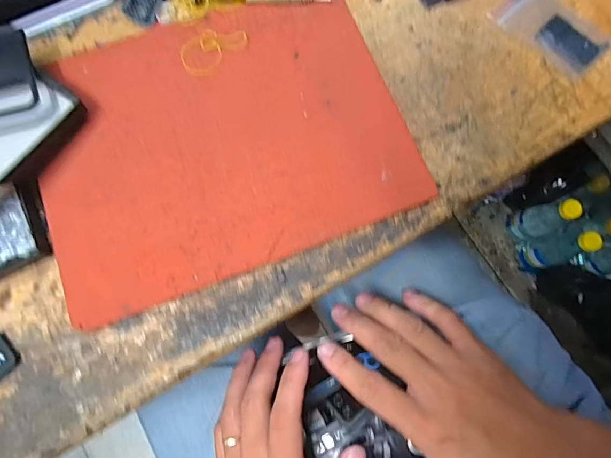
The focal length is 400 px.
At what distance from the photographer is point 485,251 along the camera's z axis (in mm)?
826

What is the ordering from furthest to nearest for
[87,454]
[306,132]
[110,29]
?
[87,454] > [110,29] > [306,132]

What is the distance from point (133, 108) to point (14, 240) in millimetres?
116

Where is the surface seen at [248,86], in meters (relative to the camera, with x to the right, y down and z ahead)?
(-0.041, -0.102, 0.286)

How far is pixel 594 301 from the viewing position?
701mm

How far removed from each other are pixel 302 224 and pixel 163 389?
135 mm

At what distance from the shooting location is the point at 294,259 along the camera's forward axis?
264 mm

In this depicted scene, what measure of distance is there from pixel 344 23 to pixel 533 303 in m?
0.73

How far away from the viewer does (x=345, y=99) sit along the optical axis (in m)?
0.28

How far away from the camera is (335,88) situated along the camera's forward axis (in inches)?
11.16

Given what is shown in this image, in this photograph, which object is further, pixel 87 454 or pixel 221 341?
pixel 87 454

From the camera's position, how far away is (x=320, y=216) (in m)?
0.26

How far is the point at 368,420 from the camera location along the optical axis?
279mm

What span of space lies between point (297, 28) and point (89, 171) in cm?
18.0

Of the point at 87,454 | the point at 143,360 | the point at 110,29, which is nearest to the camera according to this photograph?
the point at 143,360

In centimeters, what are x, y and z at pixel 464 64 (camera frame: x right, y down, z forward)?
(11.7, -12.1, 29.0)

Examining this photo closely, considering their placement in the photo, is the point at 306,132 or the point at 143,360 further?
the point at 306,132

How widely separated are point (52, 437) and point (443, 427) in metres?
0.24

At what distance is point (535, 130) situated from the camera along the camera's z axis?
0.28m

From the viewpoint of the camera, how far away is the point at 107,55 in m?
0.30

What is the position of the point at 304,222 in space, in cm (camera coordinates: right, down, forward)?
(-0.1, -0.4, 26.3)

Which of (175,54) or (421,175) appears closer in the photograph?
(421,175)

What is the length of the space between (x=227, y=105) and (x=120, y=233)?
114mm
